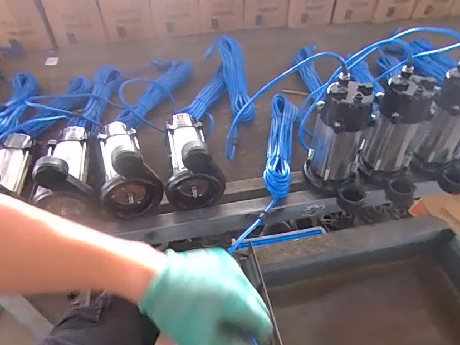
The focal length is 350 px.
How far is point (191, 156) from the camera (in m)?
0.721
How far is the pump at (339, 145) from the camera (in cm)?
70.6
